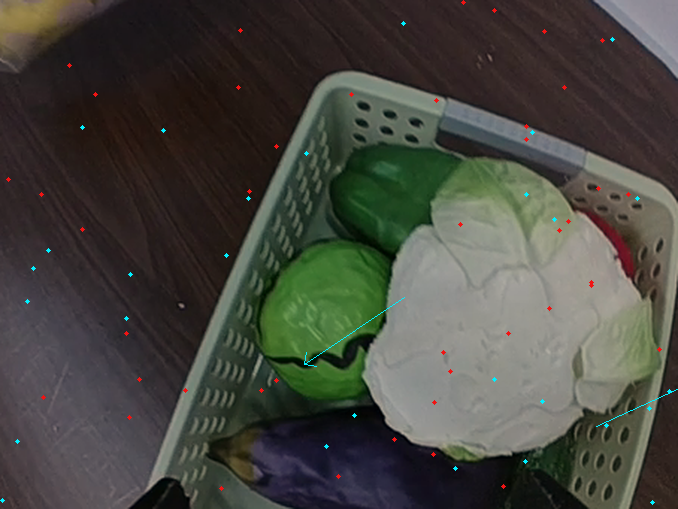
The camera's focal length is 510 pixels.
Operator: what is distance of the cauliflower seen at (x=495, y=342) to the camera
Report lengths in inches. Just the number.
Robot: 7.0
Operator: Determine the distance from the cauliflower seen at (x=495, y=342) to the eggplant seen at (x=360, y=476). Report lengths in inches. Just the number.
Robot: 3.4
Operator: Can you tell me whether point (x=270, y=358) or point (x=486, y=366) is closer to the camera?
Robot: point (x=486, y=366)
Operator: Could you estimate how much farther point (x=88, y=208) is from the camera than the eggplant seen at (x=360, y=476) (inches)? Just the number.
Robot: 4.3
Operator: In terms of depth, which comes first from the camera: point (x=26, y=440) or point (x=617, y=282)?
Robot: point (x=617, y=282)
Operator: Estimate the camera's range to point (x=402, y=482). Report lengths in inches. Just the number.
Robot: 8.1
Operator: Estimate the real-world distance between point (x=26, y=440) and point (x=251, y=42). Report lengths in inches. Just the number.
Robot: 12.8
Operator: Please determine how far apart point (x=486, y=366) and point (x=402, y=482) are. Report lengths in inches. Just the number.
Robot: 2.7
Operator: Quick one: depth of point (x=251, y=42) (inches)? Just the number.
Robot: 14.1
